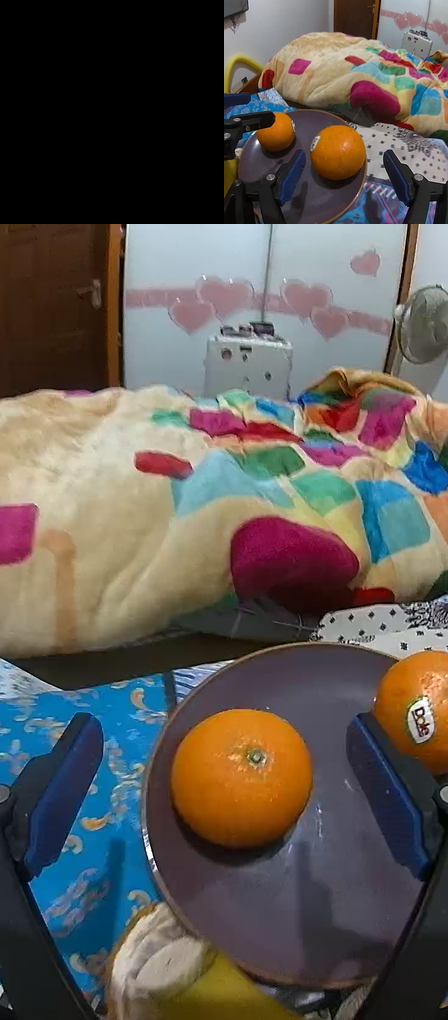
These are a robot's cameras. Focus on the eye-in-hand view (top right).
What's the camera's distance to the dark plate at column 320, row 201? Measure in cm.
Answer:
12.6 cm
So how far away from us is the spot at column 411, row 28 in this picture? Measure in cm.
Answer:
124.2 cm
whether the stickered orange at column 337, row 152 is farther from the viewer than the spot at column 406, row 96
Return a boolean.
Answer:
false
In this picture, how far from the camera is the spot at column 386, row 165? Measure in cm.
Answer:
9.6 cm
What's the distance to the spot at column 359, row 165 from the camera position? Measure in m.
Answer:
0.128 m
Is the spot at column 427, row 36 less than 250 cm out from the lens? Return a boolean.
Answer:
true
